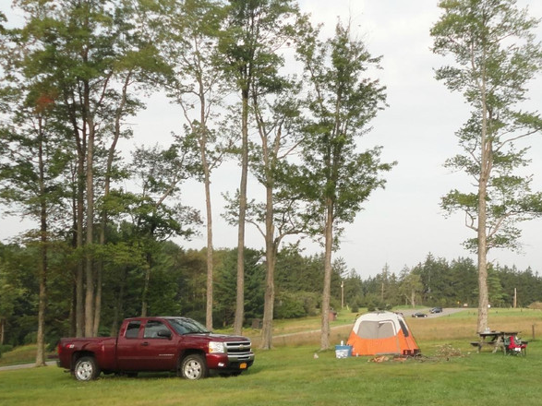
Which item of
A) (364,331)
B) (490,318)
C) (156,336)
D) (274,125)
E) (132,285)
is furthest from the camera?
(490,318)

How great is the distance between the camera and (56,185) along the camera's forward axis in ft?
82.6

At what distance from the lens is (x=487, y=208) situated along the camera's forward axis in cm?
1967

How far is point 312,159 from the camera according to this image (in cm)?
2279

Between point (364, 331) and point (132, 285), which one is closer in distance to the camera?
point (364, 331)

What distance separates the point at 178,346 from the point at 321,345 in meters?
9.31

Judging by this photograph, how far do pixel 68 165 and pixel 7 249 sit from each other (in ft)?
15.8

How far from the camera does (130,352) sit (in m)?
14.3

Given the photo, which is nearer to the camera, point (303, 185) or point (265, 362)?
point (265, 362)

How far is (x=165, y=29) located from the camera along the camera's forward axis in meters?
24.5

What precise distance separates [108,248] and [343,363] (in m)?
12.4

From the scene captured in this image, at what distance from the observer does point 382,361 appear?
15.1 metres

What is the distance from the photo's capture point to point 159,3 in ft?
79.9

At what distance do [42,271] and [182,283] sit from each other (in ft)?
112

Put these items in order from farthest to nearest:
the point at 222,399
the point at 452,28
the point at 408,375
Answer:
1. the point at 452,28
2. the point at 408,375
3. the point at 222,399

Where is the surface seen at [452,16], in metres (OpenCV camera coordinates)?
(7.23, -7.32, 20.24)

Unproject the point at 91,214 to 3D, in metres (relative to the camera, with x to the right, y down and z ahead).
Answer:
(-7.81, 0.62, 23.92)

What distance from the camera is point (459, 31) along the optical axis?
67.5ft

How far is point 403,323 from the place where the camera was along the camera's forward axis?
16622 millimetres

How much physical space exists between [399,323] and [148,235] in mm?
17065

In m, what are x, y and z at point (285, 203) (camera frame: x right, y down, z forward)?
(0.77, 0.07, 24.01)

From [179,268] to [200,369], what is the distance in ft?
112

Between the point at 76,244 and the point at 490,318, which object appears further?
the point at 490,318
